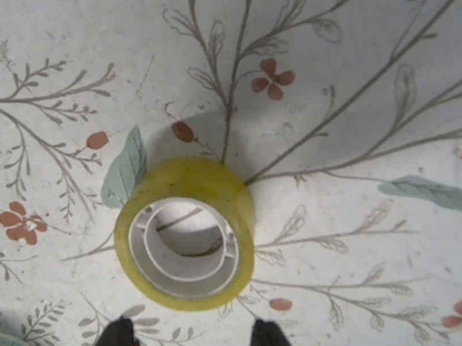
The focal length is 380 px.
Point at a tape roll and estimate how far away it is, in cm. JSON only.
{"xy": [183, 231], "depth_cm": 14.1}
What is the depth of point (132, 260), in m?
0.13
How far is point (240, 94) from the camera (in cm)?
12.2
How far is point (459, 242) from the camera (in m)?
0.12
